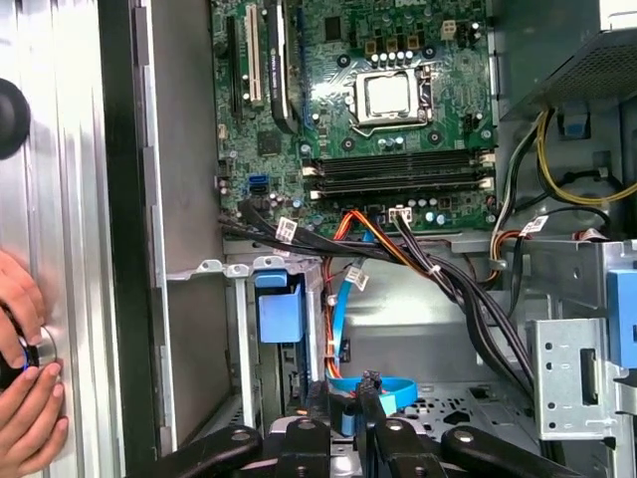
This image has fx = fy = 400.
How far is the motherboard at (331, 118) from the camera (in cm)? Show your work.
Actual size ≈ 24.5 cm
Edge pixels: (217, 118), (493, 118)
Size in the image = 493 - 217 = 276 px
Distance from the camera = focal length * actual size / size in the image = 400 * 24.5 / 276 = 35.5 cm
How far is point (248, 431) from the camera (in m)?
0.107
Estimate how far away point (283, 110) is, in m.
0.287
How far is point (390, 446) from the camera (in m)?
0.099
